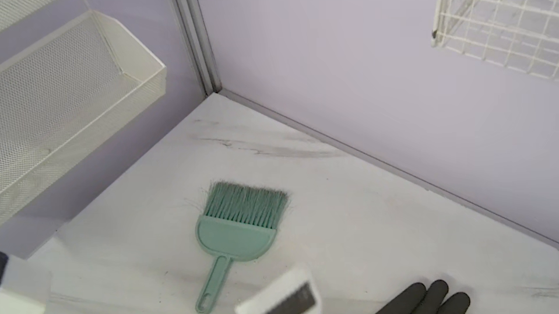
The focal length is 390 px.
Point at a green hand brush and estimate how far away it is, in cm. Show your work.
Location: (236, 231)
Edges: (208, 313), (250, 187)
Size in pixels = sqrt((250 - 208)^2 + (313 - 187)^2) = 133 px
Actual size ≈ 18.4 cm
Depth = focal length * actual size / size in pixels = 390 * 18.4 / 133 = 54.0 cm
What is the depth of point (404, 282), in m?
0.49
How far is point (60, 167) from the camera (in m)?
0.47
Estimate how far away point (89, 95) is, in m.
0.57
